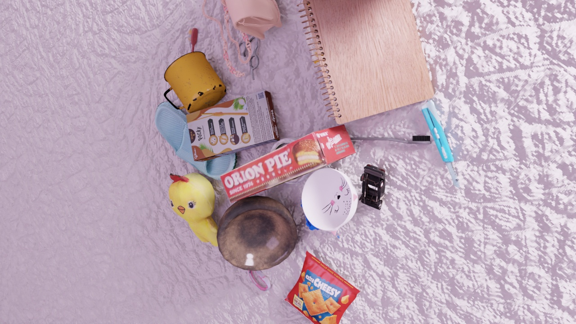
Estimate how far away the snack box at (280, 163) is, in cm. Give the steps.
Edges: (225, 191), (349, 136)
True size: about 25.1 cm
Size in the image = sqrt((349 - 225)^2 + (191 - 136)^2) = 136 px
Focal length: about 410 px
Depth = focal length * true size / size in the image = 410 * 25.1 / 136 = 75.7 cm
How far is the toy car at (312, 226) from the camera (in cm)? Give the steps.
Edges: (300, 205), (340, 238)
True size: about 10.3 cm
Size in the image = sqrt((340 - 300)^2 + (238 - 205)^2) = 52 px
Depth = focal length * true size / size in the image = 410 * 10.3 / 52 = 81.2 cm
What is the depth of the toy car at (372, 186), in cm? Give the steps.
Edges: (373, 165), (371, 207)
True size: about 7.3 cm
Size in the image = sqrt((373 - 371)^2 + (207 - 165)^2) = 42 px
Depth = focal length * true size / size in the image = 410 * 7.3 / 42 = 71.3 cm
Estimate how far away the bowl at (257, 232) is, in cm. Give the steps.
Edges: (217, 232), (297, 233)
True size: about 16.6 cm
Size in the image = sqrt((297 - 217)^2 + (233 - 232)^2) = 80 px
Depth = focal length * true size / size in the image = 410 * 16.6 / 80 = 85.1 cm
